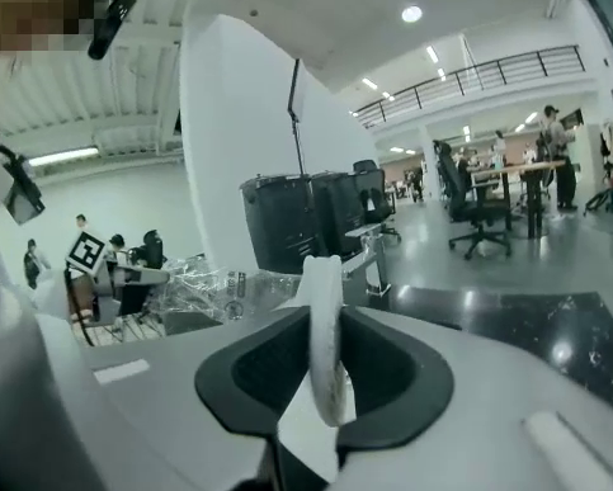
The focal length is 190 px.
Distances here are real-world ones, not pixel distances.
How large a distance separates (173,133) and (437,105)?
6.140 m

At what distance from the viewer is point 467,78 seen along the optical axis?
9.396ft

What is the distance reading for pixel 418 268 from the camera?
5.229ft

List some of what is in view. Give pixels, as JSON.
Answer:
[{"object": "bag", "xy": [204, 284]}]

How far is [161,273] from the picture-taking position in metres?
0.333

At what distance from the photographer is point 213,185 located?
97.1cm

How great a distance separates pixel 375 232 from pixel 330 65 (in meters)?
7.374

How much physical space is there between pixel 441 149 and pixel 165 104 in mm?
3221

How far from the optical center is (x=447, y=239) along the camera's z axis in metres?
1.960

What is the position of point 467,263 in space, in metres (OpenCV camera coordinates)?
(1.379, 0.201, 1.344)

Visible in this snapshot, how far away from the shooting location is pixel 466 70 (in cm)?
276.0

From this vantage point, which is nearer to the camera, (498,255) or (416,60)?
(498,255)

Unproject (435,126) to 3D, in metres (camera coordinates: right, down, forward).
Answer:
(3.695, -3.347, 4.091)

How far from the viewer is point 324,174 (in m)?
1.862

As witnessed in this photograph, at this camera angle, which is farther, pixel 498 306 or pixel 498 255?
pixel 498 255

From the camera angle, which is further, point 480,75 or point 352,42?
point 352,42

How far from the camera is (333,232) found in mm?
1971

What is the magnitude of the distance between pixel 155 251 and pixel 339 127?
348.8cm
